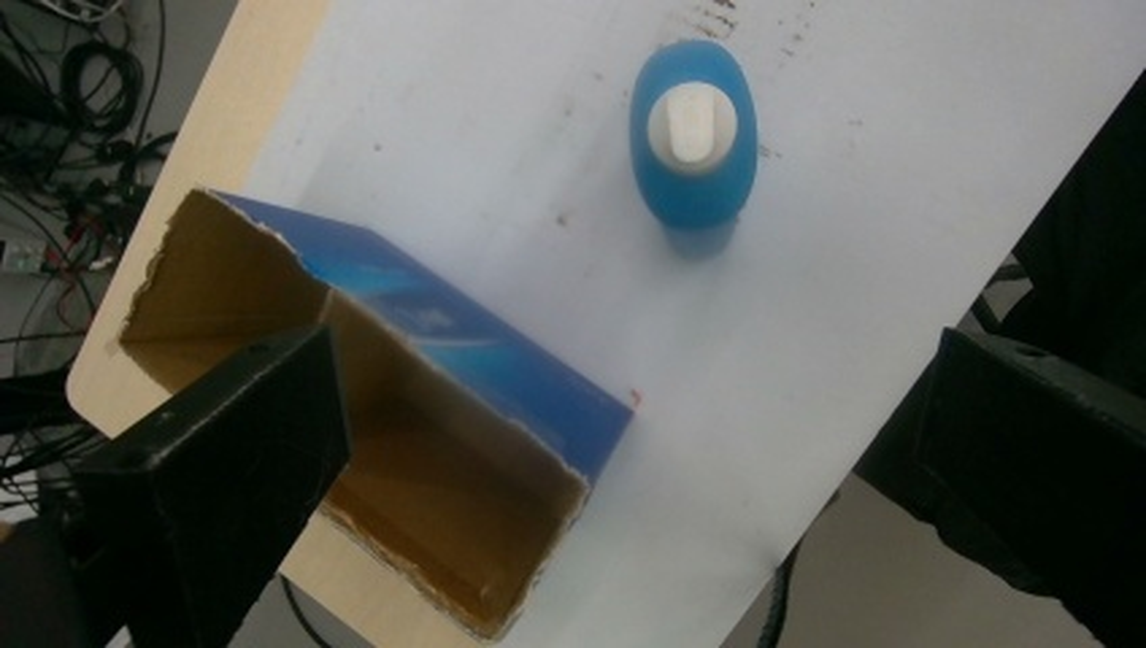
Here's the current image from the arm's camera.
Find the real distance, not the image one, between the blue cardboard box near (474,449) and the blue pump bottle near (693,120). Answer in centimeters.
30.1

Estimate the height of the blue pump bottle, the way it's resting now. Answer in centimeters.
19.8

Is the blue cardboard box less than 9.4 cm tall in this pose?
no

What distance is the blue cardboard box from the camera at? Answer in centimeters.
43.3

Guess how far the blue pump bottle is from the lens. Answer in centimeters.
20.9

